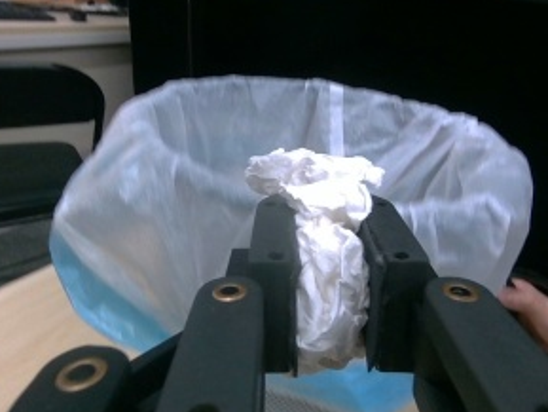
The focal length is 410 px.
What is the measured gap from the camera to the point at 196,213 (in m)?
0.174

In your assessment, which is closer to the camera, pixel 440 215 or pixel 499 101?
pixel 440 215

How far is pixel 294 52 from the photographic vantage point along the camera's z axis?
1.383 m

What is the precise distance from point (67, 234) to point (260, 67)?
1.380 metres

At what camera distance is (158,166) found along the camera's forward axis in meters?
0.186

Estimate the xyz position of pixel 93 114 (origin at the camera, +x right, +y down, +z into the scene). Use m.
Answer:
(-0.471, -0.239, 1.083)

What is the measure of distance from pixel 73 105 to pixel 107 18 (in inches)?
37.09

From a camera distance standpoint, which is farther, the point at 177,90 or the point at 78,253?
the point at 177,90

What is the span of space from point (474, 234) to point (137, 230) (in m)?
0.145

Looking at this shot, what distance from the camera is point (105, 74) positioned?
174.7cm

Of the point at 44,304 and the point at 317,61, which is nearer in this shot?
the point at 44,304

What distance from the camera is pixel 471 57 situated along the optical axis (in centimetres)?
107.2

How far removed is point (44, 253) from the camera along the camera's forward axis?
152.2 centimetres

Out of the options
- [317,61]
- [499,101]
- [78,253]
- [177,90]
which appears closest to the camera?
[78,253]

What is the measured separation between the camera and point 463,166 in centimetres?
26.9

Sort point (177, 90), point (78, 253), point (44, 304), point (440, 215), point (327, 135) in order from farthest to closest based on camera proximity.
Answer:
point (44, 304)
point (327, 135)
point (177, 90)
point (78, 253)
point (440, 215)

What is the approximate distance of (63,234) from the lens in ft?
0.673

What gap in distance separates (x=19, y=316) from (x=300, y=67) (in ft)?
3.837

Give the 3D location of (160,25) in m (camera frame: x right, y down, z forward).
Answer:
(-0.399, -0.634, 1.444)

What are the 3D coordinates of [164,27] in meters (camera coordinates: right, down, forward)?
(-0.387, -0.630, 1.451)

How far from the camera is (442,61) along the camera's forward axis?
3.664 feet

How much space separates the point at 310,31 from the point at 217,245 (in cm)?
130.1

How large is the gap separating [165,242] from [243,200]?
42 millimetres
